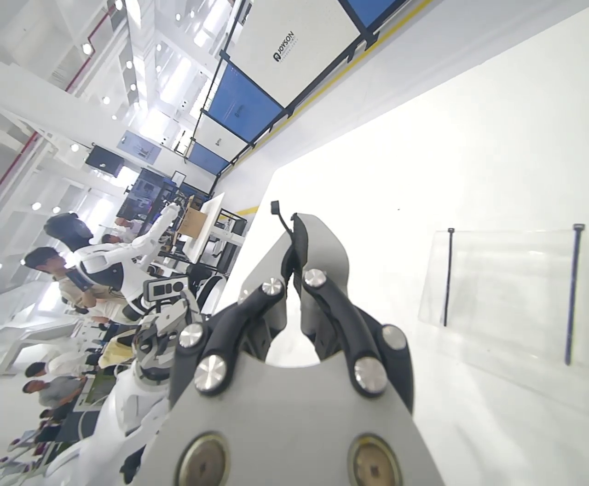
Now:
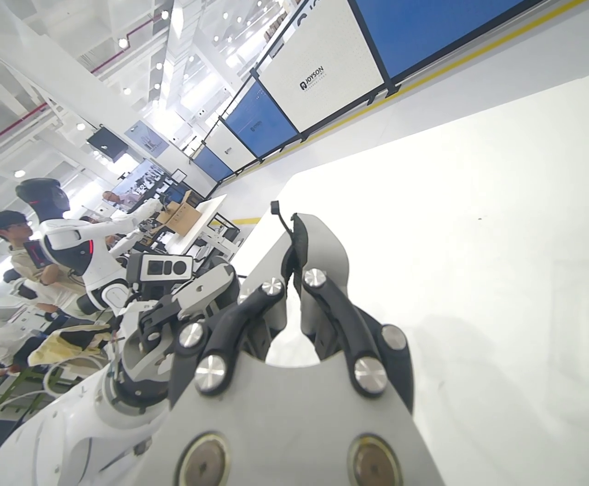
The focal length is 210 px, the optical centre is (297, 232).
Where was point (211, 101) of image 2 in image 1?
[190, 89]
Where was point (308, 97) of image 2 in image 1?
[284, 68]
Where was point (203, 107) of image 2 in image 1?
[184, 98]
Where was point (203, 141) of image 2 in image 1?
[192, 138]
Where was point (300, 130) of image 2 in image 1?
[284, 105]
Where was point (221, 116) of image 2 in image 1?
[203, 107]
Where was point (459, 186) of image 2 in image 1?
[389, 183]
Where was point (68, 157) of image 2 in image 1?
[73, 180]
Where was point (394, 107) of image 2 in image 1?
[375, 59]
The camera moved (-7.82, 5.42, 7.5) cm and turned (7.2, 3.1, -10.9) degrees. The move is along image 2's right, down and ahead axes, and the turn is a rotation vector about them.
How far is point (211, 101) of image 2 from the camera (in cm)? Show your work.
In image 1: (190, 89)
Lens distortion: small
Without the rotation = (190, 89) rotated by (-7.2, -3.1, 10.9) degrees = (210, 105)
Shift in y = 105 - 101 = 4 px, too small to triangulate
Depth by eye ≈ 463.7 cm
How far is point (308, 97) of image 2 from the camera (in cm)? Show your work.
In image 1: (284, 68)
Lens distortion: small
Without the rotation = (284, 68) rotated by (-7.2, -3.1, 10.9) degrees = (301, 106)
Shift in y = 106 - 97 = 9 px, too small to triangulate
Depth by eye ≈ 259.9 cm
